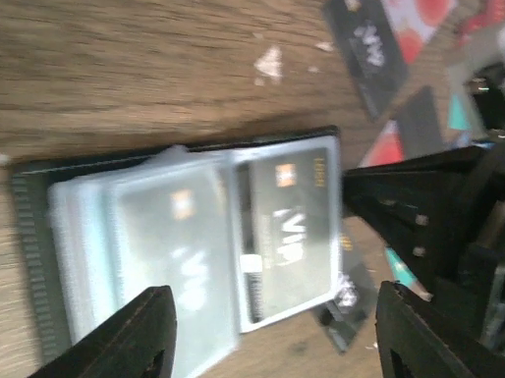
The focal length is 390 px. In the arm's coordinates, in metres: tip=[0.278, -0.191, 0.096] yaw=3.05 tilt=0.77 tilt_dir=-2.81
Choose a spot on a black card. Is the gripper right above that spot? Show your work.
Black card: at (354, 14)
Where the gripper would land: (165, 245)
Error right in the image ≈ 0.139 m
Error up in the image ≈ 0.105 m
Image right, in the arm's axes = (cos(yaw), sin(yaw)) = (cos(3.05), sin(3.05)) = (-0.996, 0.091)
Image up, in the arm's axes = (-sin(yaw), cos(yaw)) = (-0.091, -0.996)
Move = error right · image right + error up · image up = 0.139 · (-0.996, 0.091) + 0.105 · (-0.091, -0.996) = (-0.148, -0.092) m
Target = tip + move = (0.278, -0.191) + (-0.148, -0.092) = (0.130, -0.283) m
Distance to move = √((-0.148)² + (-0.092)²) = 0.174 m
Lined up (within 0.02 m)? 0.174 ≥ 0.02, so no
